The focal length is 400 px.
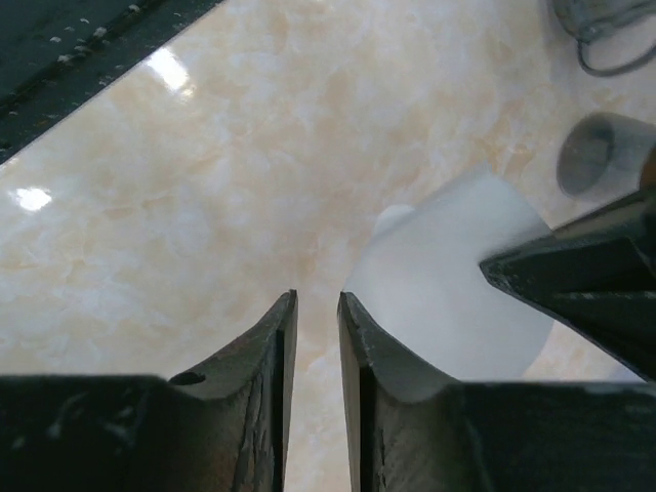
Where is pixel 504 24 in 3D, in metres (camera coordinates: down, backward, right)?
(-0.181, -0.320, 0.142)

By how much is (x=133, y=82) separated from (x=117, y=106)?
17mm

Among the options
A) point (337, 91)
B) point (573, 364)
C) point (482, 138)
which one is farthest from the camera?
point (573, 364)

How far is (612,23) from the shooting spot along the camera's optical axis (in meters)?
0.295

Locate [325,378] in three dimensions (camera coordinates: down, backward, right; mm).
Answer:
(121, -376, -2)

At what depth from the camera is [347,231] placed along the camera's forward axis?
328mm

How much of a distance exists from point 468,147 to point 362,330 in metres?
0.289

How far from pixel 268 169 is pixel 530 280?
185 mm

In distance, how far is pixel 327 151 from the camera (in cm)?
29.6

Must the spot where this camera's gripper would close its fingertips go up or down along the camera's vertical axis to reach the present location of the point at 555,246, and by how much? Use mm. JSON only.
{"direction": "up", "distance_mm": 21}

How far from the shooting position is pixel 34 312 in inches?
9.89

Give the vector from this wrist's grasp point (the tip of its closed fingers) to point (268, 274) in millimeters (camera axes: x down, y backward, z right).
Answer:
(-1, -162, -43)

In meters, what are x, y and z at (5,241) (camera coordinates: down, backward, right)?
(-0.005, -0.232, -0.188)

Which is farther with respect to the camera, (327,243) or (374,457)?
(327,243)

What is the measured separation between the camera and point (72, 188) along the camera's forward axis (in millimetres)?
236

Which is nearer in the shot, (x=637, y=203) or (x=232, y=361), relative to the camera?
(x=232, y=361)

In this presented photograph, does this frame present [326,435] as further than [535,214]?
Yes

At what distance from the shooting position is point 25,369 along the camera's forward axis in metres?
0.261

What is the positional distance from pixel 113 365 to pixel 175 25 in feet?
0.753

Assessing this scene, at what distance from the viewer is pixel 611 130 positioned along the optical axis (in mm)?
419

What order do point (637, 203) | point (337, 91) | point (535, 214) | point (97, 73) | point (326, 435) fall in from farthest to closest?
point (326, 435) > point (337, 91) > point (97, 73) > point (535, 214) > point (637, 203)

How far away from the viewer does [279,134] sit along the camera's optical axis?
276 mm

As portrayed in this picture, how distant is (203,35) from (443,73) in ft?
0.595

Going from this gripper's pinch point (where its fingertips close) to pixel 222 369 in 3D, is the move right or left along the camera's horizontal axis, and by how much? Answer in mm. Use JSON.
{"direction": "left", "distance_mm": 18}

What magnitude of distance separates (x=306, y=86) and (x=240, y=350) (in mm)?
225

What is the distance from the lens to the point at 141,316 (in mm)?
282

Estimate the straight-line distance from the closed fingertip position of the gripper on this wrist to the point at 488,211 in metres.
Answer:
0.089
